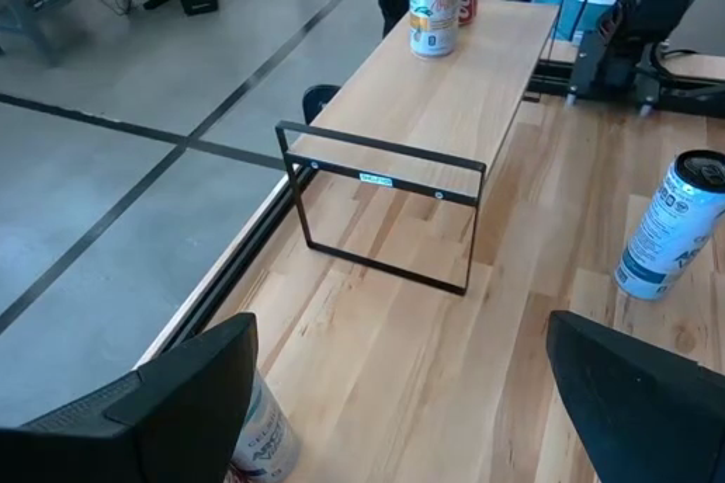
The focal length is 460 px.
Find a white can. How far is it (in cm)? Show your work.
Pixel: (426, 40)
Endpoints: (410, 28), (457, 28)
Apparent size = 457 - 410 = 47 px
Physical size ≈ 5.4 cm
Distance from the camera = focal length × physical size / apparent size = 460 × 5.4 / 47 = 52.9 cm
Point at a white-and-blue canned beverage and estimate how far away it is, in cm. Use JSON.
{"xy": [707, 177], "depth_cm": 37.0}
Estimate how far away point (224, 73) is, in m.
2.666
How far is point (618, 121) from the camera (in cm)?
67.2
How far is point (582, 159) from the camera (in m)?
0.628
